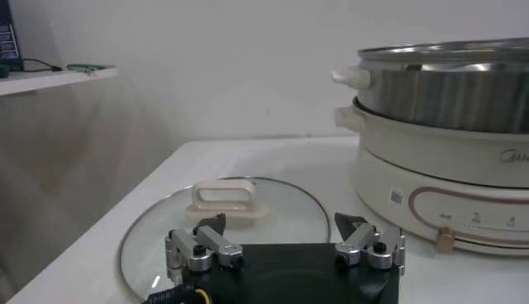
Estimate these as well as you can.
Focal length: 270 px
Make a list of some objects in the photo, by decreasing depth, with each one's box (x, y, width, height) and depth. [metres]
glass pot lid: [118, 178, 213, 124]; 0.369 m
white electric cooker: [332, 39, 197, 216]; 0.281 m
stainless steel steamer pot: [332, 38, 197, 96]; 0.240 m
glass pot lid: [358, 37, 171, 26]; 0.232 m

